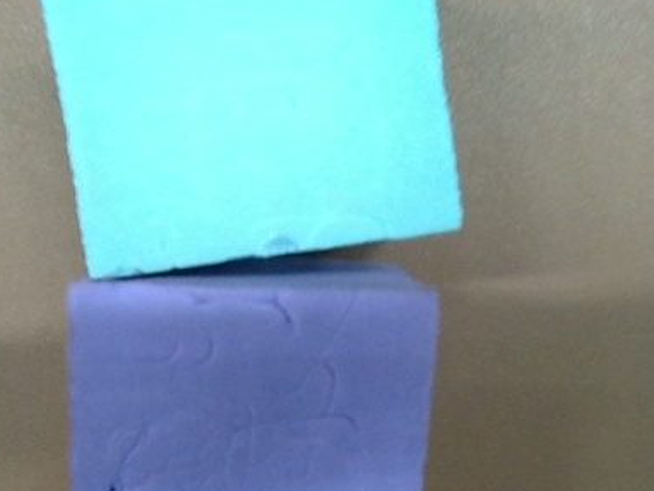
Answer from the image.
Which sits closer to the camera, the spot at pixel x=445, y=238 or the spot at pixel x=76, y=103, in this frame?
spot at pixel x=76, y=103
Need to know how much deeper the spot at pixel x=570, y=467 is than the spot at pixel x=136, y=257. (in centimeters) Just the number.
6.3
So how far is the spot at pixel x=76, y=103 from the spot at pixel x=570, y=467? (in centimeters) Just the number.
14.6
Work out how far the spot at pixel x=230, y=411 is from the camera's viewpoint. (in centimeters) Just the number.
10.7
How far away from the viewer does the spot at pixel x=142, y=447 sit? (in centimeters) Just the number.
10.7
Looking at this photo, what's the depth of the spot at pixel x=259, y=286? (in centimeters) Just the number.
10.8
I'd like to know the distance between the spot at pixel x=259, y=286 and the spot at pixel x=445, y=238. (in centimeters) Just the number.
7.0
